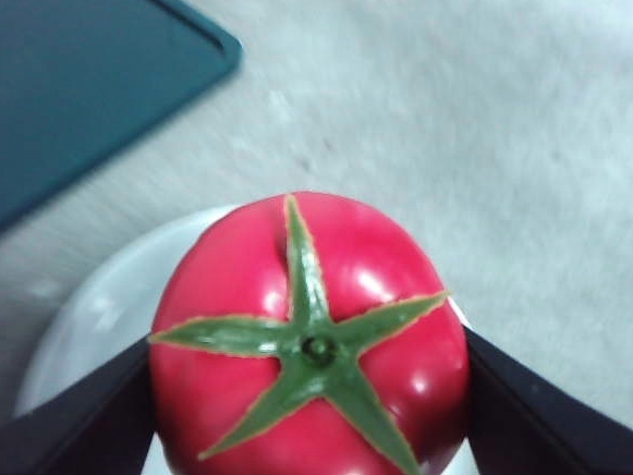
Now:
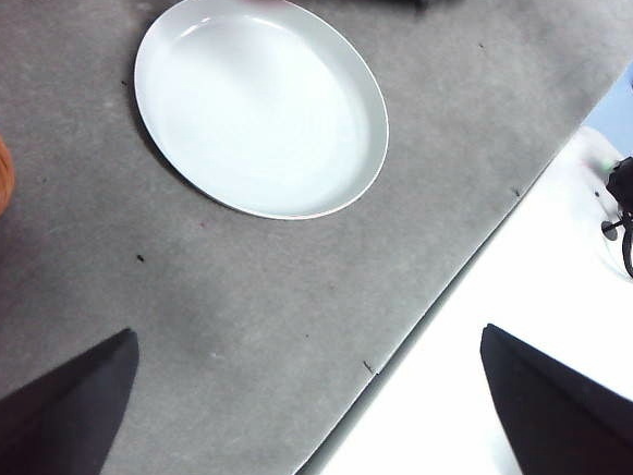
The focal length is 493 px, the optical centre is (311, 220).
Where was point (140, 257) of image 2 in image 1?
out of view
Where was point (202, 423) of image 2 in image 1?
out of view
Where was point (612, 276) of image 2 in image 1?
out of view
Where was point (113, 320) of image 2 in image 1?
out of view
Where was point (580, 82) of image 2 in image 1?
out of view
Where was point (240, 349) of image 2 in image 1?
out of view
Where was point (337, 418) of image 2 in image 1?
out of view
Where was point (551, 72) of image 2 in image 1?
out of view
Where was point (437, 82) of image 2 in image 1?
[522, 239]
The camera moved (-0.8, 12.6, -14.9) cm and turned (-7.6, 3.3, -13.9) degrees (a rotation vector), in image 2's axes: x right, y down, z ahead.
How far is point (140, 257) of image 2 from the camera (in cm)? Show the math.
Same point in image 1: out of view, so can't triangulate
Depth: about 29.4 cm
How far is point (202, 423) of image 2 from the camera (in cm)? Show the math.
Same point in image 1: out of view, so can't triangulate
Depth: about 27.5 cm
